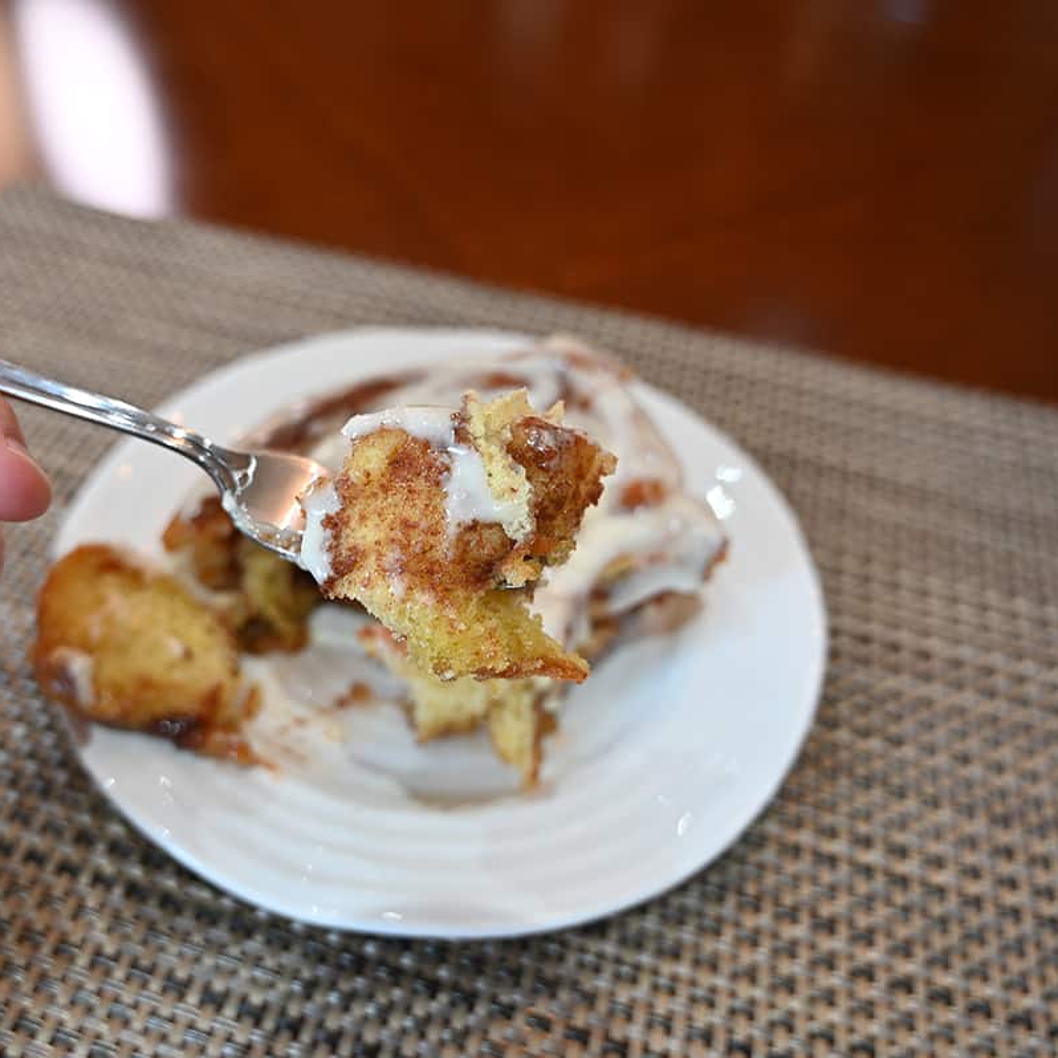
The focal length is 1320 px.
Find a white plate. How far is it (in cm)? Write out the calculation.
Position in the image: (366, 763)
Opposite edges: (93, 731), (805, 731)
Size in pixels = 805 - 93 = 712 px
Physical size ≈ 15.4 cm
Distance = focal length · physical size / size in pixels = 1320 · 15.4 / 712 = 28.6 cm
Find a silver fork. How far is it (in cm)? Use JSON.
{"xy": [232, 471], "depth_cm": 27.7}
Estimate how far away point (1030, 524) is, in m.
0.379
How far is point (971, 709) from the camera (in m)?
0.327
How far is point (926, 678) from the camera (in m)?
0.333
